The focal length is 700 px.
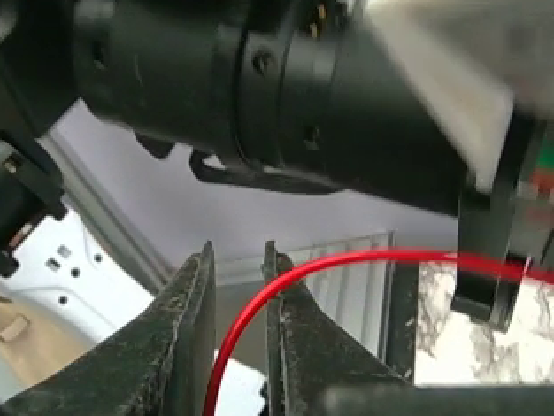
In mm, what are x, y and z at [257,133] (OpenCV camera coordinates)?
(-5, -18, 163)

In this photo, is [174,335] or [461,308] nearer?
[174,335]

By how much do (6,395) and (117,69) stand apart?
2.090ft

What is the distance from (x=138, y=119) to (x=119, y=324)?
295 mm

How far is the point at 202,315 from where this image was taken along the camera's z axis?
0.386 feet

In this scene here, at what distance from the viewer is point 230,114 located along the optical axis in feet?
0.525

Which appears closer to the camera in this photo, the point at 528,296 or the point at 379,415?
the point at 379,415

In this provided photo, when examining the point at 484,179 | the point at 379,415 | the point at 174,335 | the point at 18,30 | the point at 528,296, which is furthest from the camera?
the point at 528,296

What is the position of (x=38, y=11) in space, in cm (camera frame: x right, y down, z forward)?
(-6.3, -5.1, 17.8)

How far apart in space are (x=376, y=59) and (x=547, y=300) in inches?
21.19

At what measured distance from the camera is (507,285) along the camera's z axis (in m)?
0.177

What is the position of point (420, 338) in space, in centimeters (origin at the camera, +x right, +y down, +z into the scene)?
(13.3, 12.1, 65.4)

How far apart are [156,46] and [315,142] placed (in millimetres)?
44

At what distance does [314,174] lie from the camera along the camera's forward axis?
168mm

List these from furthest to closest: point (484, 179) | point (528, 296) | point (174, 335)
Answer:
point (528, 296) > point (484, 179) > point (174, 335)

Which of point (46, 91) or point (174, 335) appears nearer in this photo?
point (174, 335)

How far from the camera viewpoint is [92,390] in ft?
0.258

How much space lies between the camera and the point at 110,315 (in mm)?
445

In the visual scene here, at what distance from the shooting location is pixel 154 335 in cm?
9.8

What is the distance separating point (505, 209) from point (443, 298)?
0.570 m

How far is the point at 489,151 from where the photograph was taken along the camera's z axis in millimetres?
114

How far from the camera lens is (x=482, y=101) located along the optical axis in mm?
106

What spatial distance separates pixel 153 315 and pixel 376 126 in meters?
0.068
